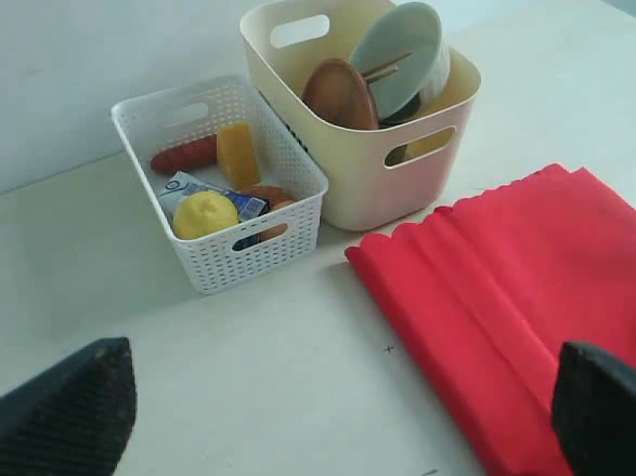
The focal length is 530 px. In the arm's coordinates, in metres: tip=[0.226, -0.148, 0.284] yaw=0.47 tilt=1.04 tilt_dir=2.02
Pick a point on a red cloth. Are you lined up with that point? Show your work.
Red cloth: at (535, 264)
Where the gripper would land if lowered straight down: below the image
Gap right in the image ~ 0.197 m
Gap up in the image ~ 0.254 m
Image right, in the arm's axes = (cos(yaw), sin(yaw)) = (cos(0.47), sin(0.47)) = (0.892, 0.453)
Image up, in the arm's axes = (-sin(yaw), cos(yaw)) = (-0.453, 0.892)
Move = gap right * image right + gap up * image up = 0.197 * (0.892, 0.453) + 0.254 * (-0.453, 0.892) = (0.061, 0.316) m
New position = tip + move = (0.226, -0.148) + (0.061, 0.316) = (0.287, 0.168) m
Length of the move = sqrt(0.061**2 + 0.316**2) = 0.322 m
Lined up (within 0.02 m)? 0.322 >= 0.02, so no
